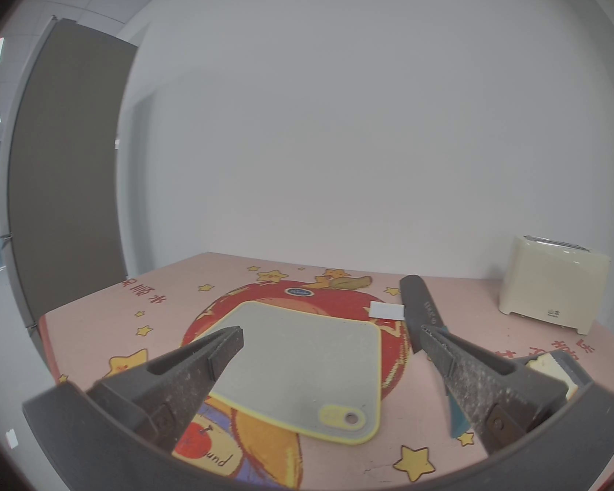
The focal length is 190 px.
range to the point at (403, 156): 46 centimeters
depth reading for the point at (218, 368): 8 centimeters
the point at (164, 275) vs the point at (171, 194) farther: the point at (171, 194)
